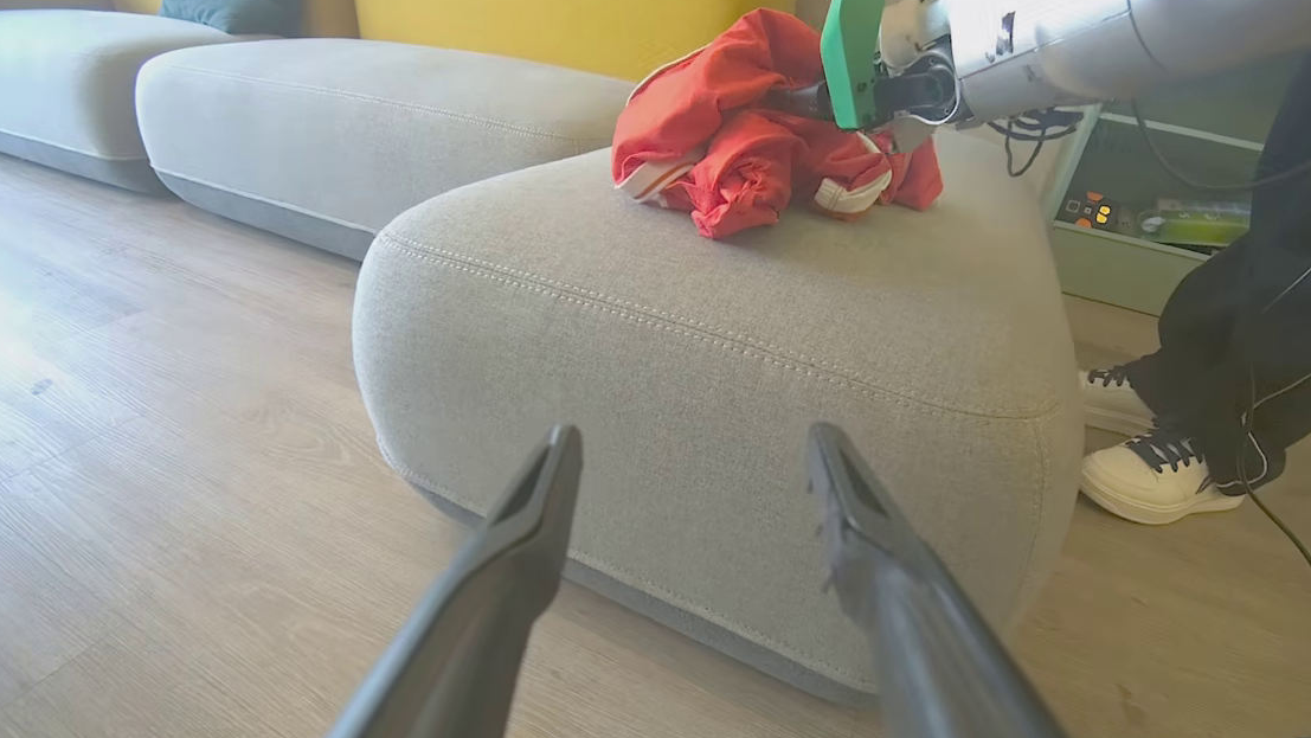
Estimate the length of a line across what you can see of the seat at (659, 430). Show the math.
Physical size ≈ 55.8 cm
Edge pixels: (379, 444), (1080, 409)
Size in pixels = sqrt((1080 - 379)^2 + (444 - 409)^2) = 702 px
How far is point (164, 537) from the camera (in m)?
0.584
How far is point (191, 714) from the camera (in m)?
0.449
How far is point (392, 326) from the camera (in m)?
0.457
